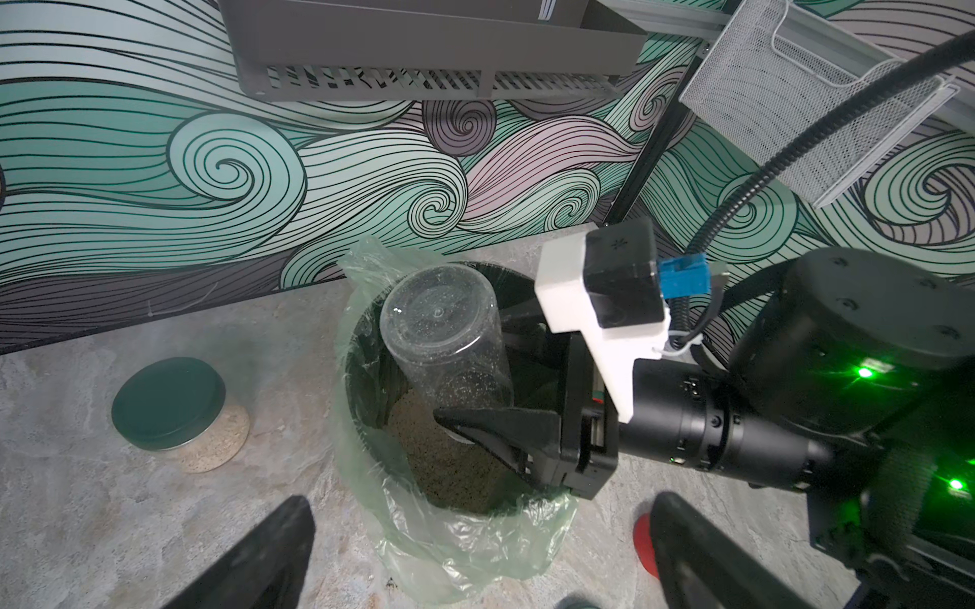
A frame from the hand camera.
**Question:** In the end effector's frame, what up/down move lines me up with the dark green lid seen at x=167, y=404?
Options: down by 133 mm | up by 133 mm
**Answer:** down by 133 mm

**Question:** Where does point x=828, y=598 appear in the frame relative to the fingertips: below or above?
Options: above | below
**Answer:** below

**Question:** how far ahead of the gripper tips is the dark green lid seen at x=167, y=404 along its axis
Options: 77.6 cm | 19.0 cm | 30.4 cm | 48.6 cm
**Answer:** 19.0 cm

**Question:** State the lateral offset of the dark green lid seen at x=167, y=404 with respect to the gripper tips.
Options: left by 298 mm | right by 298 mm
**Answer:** left by 298 mm

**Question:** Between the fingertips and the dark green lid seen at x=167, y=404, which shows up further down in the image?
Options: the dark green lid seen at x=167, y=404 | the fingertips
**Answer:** the fingertips

